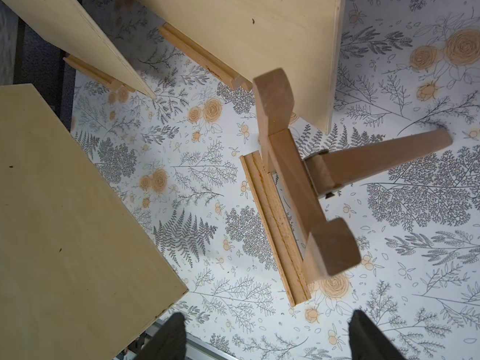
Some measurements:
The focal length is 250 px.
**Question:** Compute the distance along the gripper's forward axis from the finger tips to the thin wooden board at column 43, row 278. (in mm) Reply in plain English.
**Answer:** In the pointing direction, the distance still to close between the jaws and the thin wooden board at column 43, row 278 is 143 mm.

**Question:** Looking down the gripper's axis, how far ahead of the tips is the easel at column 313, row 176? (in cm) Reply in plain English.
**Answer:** The easel at column 313, row 176 lies ahead of the gripper tips, along the gripper axis, by 7 cm.

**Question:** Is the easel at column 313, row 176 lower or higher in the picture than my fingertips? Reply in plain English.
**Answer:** In the picture, the easel at column 313, row 176 appears higher than the fingertips.

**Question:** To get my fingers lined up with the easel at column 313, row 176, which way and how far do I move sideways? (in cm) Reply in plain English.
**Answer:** Lining my fingers up with the easel at column 313, row 176 takes a sideways move of 3 cm right.

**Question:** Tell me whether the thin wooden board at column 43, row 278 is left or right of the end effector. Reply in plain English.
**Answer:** Relative to the gripper, the thin wooden board at column 43, row 278 is on the left.

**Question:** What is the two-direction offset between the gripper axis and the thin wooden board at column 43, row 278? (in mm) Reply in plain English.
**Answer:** Aligning the claw with the thin wooden board at column 43, row 278 in the end effector's frame takes 256 mm left and 127 mm down.

